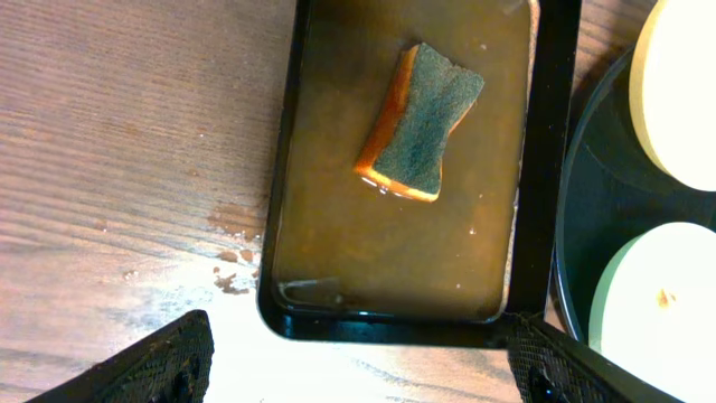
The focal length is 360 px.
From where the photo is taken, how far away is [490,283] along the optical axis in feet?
0.890

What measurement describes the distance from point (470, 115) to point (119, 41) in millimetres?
236

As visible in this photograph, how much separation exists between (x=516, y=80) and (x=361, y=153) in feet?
0.440

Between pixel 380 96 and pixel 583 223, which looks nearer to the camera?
pixel 380 96

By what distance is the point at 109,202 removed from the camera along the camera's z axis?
21.9cm

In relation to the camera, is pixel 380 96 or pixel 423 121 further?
pixel 380 96

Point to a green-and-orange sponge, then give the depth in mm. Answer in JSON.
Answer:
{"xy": [420, 120], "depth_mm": 228}

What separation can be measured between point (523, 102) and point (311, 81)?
0.160 m

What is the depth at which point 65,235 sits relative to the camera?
0.702 ft

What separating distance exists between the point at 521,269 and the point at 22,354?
0.321 metres

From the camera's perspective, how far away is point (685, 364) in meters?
0.291

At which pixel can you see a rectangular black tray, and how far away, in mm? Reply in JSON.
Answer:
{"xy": [285, 190], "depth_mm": 238}

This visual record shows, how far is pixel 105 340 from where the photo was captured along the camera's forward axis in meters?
0.219

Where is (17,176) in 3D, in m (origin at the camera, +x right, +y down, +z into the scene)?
(-0.199, -0.015, 0.209)

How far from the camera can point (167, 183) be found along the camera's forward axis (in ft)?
0.743

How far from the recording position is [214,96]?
0.762 ft

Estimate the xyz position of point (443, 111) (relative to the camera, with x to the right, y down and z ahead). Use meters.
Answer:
(0.052, -0.058, 0.231)

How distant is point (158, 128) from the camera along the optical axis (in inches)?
8.86
